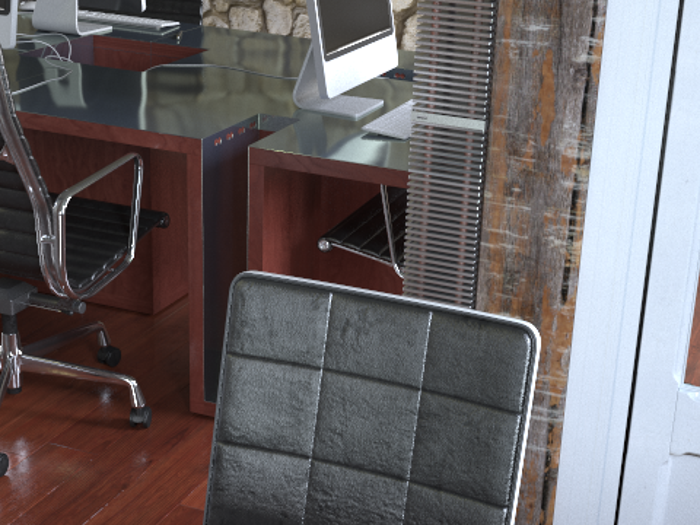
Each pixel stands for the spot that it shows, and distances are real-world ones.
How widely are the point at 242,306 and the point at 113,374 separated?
5.08 feet

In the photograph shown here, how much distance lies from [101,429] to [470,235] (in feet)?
5.33

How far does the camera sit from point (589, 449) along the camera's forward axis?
6.45 ft

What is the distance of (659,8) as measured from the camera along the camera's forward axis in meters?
1.72

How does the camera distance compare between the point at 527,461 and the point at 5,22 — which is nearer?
the point at 527,461

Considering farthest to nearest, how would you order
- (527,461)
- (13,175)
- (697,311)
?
(13,175) → (527,461) → (697,311)

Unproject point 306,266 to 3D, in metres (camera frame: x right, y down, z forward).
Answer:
(-0.11, 0.01, 3.37)

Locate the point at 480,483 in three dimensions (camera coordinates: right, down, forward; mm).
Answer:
(166, 282, 1634)

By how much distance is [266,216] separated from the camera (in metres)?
3.09

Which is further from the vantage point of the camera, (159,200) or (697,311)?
(159,200)

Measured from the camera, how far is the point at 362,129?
317 cm

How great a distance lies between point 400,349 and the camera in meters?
1.67

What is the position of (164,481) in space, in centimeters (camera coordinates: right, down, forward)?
(-43, 51, 302)

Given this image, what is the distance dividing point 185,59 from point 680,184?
2392mm

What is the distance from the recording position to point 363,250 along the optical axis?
125 inches

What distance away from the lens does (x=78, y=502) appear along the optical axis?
9.59ft

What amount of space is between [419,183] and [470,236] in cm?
11

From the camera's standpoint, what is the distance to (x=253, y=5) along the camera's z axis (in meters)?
5.25

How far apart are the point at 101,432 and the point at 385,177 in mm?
983

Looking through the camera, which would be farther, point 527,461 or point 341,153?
point 341,153

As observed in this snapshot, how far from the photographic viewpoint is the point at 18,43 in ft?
13.3

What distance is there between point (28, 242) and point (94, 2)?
1.54m

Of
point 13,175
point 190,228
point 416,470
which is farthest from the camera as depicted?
point 190,228
